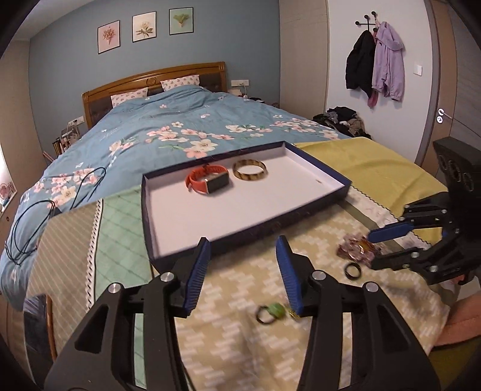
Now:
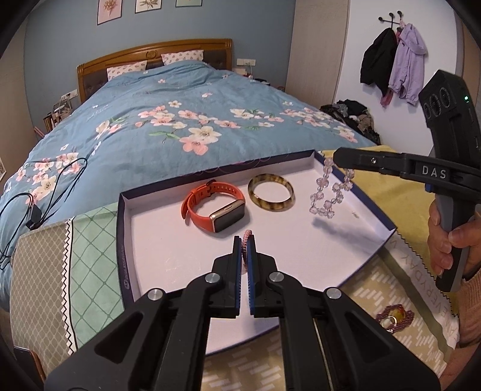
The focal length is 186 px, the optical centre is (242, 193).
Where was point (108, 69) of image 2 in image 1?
[112, 97]
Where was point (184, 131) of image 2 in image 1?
[187, 144]
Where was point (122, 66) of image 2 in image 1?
[125, 93]
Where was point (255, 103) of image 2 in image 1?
[248, 119]
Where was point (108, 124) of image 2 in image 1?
[120, 143]
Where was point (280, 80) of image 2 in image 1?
[274, 97]
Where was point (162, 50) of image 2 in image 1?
[161, 76]
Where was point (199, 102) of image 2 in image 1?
[198, 122]
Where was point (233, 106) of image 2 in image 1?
[229, 123]
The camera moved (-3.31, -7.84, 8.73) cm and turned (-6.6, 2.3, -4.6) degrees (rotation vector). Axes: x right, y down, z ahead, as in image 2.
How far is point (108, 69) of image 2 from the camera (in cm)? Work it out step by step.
In image 1: (112, 97)
Lens distortion: too large to triangulate
Estimated depth ≈ 118.8 cm
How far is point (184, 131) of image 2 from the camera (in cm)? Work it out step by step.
In image 1: (187, 144)
Lens distortion: too large to triangulate
Estimated depth ≈ 48.2 cm
